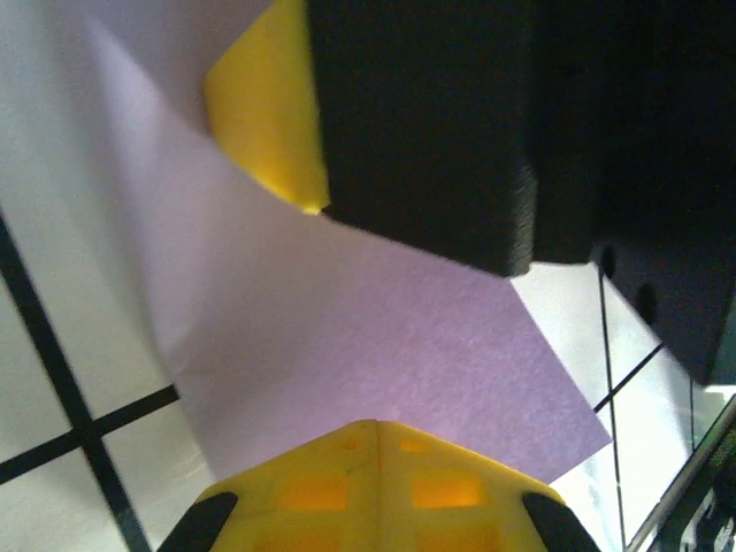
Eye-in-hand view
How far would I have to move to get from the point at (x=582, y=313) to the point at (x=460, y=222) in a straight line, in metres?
approx. 0.154 m
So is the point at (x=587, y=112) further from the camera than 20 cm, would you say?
no
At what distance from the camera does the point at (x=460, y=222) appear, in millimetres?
approx. 73 mm
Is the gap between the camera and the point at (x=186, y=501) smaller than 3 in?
no
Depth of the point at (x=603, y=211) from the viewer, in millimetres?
approx. 79 mm
